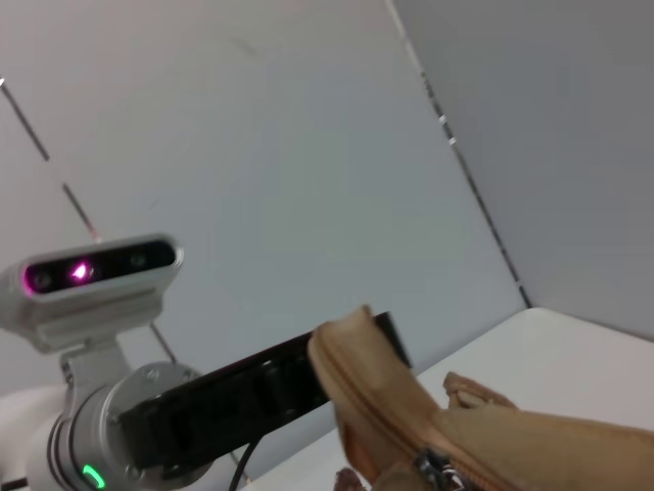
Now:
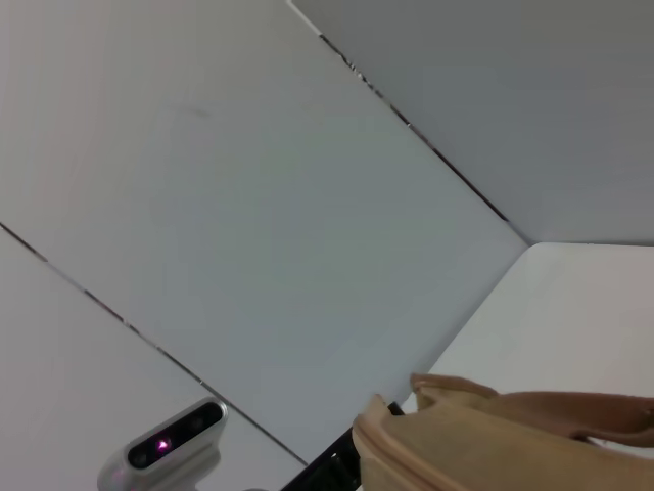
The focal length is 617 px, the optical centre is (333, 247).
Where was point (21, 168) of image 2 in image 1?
[46, 35]
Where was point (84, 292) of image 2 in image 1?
[62, 187]
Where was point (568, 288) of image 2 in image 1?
[562, 361]
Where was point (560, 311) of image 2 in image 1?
[547, 381]
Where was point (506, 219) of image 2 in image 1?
[516, 277]
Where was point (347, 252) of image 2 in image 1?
[347, 247]
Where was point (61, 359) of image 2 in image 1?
[12, 248]
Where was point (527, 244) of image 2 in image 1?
[528, 306]
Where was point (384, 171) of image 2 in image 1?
[413, 180]
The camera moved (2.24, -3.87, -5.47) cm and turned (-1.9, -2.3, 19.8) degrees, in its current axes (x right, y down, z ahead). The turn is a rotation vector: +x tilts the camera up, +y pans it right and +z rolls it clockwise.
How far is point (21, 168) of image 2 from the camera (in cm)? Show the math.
Match in image 1: (46, 35)
Lens distortion: small
Corrected for the turn = (46, 35) rotated by (1.9, 2.3, -19.8) degrees = (15, 122)
Shift in y = 122 - 168 = -46 px
Pixels from centre = 122 - 247 = -125 px
Depth = (focal length × move down - pixels from centre × move ahead) / shift = (617 × (-3.87) - (-125) × (-5.47)) / (-46) = (-2387.79 - 683.75) / (-46) = -3071.54 / (-46) = 66.8 cm
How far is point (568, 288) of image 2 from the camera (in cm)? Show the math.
Match in image 1: (562, 361)
Lens distortion: small
Corrected for the turn = (562, 361) rotated by (1.9, 2.3, -19.8) degrees = (611, 253)
Shift in x = 611 - 568 = 43 px
Pixels from centre = 611 - 333 = 278 px
Depth = (focal length × move right - pixels from centre × move ahead) / shift = (617 × 2.24 - 278 × (-5.47)) / 43 = (1382.08 - (-1520.66)) / 43 = 2902.74 / 43 = 67.5 cm
